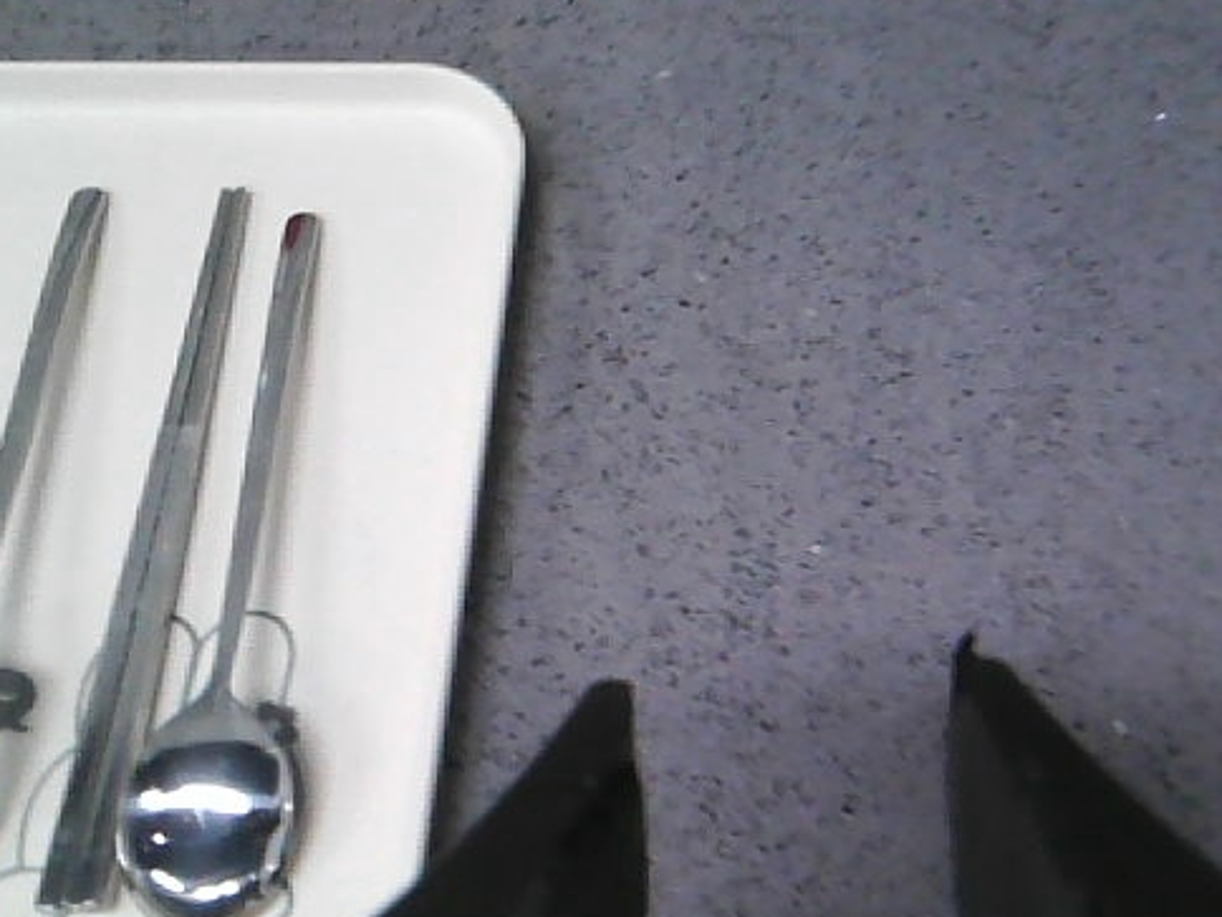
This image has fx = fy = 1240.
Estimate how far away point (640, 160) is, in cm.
35.7
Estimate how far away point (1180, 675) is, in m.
0.29
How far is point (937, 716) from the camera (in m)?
0.28
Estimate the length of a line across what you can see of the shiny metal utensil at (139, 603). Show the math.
Real size ~ 18.6 cm
Edges: (70, 910), (233, 191)
Size in pixels = sqrt((233 - 70)**2 + (910 - 191)**2) = 737 px
